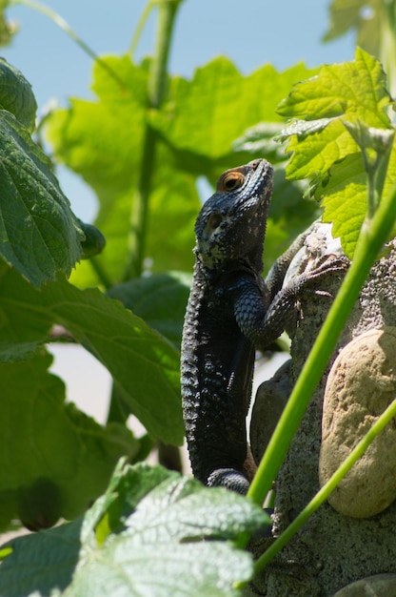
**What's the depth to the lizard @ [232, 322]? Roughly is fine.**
The z-distance from the camera to the lizard @ [232, 322] is 47 centimetres.

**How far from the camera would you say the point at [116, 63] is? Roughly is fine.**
The point at [116, 63] is at a depth of 66 centimetres.

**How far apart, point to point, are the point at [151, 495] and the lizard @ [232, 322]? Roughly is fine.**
Between the point at [151, 495] and the lizard @ [232, 322], the distance is 14 centimetres.

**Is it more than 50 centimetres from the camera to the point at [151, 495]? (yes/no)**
no

